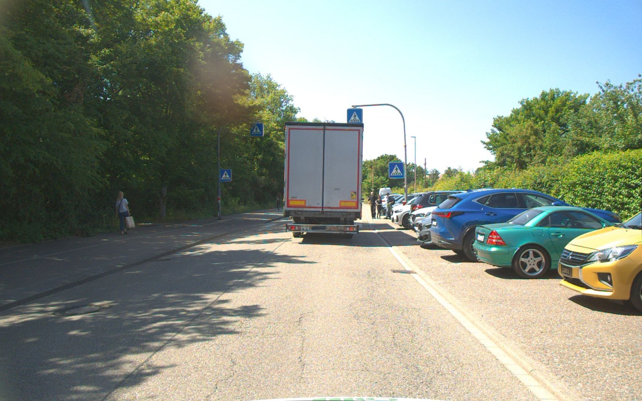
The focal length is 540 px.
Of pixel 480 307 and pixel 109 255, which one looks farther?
pixel 109 255

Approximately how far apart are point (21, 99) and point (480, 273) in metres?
13.0

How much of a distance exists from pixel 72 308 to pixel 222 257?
604 centimetres

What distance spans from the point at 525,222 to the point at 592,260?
130 inches

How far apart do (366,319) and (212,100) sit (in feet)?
82.8

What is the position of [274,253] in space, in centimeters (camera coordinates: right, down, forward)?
(-139, 143, 1453)

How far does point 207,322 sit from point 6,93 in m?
11.6

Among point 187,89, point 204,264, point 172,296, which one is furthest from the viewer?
point 187,89

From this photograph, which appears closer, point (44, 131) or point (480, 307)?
point (480, 307)

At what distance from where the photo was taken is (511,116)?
48.2 m

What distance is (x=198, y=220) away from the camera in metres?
33.0

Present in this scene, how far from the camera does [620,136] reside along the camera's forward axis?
743 inches

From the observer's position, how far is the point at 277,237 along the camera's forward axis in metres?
20.2

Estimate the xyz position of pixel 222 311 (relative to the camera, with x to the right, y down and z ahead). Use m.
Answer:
(-1.35, 1.41, 7.01)

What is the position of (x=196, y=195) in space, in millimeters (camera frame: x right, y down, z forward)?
(-8379, -119, 34936)

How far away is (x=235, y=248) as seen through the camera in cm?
1658

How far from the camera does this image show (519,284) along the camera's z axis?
30.9 feet

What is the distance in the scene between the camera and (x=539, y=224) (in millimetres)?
10241

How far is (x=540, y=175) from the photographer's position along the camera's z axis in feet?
74.1

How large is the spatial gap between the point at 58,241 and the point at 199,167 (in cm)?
1836

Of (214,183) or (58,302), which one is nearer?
(58,302)

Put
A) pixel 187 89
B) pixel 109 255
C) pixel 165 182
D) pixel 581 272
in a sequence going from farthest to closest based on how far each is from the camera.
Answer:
pixel 165 182
pixel 187 89
pixel 109 255
pixel 581 272

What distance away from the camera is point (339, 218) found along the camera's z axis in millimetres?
18711
